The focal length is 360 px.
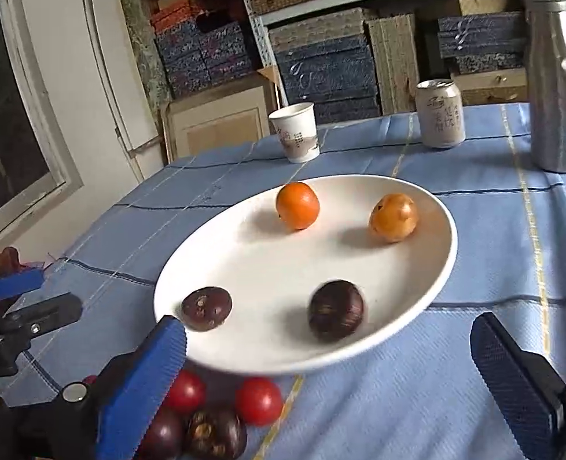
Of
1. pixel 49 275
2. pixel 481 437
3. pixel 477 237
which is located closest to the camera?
pixel 481 437

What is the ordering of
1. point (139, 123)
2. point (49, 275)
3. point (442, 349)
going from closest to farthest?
point (442, 349) → point (49, 275) → point (139, 123)

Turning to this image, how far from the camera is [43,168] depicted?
127.2 centimetres

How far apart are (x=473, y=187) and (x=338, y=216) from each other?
153 millimetres

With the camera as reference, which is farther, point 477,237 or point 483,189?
point 483,189

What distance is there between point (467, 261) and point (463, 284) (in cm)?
2.8

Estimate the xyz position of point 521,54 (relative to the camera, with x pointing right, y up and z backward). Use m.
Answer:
(0.826, 0.625, -0.939)

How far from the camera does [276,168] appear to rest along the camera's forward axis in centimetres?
57.3

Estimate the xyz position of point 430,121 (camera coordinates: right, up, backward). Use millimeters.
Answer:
(195, 146, -434)

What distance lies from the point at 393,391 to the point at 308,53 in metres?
1.37

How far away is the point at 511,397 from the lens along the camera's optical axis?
71 mm

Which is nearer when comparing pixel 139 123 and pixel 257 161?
pixel 257 161

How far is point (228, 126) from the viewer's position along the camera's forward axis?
1478 mm

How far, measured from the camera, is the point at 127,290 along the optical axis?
388 millimetres

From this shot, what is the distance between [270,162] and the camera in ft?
1.99

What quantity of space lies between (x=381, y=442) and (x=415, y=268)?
0.14 meters

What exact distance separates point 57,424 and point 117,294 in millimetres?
360

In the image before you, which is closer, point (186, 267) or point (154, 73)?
point (186, 267)

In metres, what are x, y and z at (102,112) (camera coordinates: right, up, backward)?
(-0.836, 0.515, -1.410)

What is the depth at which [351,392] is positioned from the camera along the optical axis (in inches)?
7.87

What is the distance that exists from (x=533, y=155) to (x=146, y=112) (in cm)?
167.6

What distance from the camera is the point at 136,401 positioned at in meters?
0.08

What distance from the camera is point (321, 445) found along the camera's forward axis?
17.5cm
